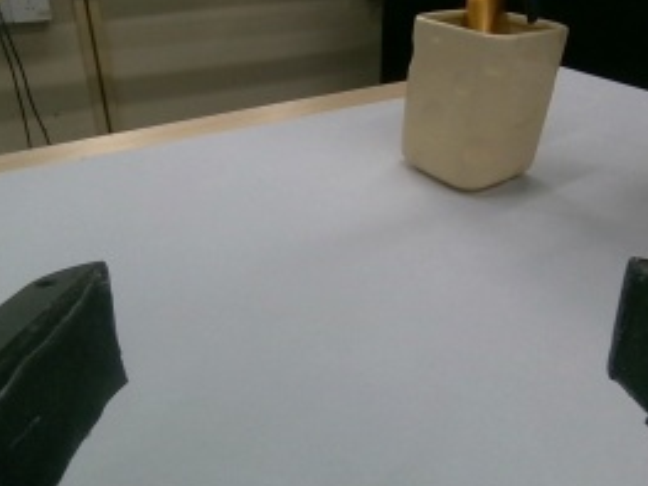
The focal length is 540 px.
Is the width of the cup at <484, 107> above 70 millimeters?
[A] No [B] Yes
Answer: [B]
